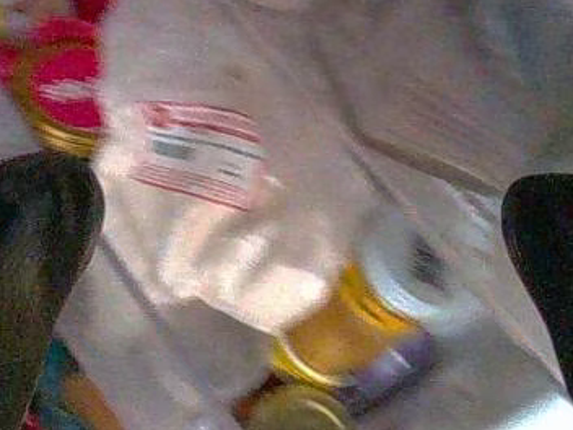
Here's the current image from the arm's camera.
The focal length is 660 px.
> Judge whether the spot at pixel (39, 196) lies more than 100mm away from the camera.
No
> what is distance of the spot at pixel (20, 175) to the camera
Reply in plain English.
The range from the camera to the spot at pixel (20, 175) is 82mm.
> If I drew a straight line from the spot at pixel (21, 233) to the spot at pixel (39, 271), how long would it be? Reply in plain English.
In the real scene, the spot at pixel (21, 233) and the spot at pixel (39, 271) are separated by 10mm, point to point.
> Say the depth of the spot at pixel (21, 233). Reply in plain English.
The distance between the camera and the spot at pixel (21, 233) comes out to 74mm.
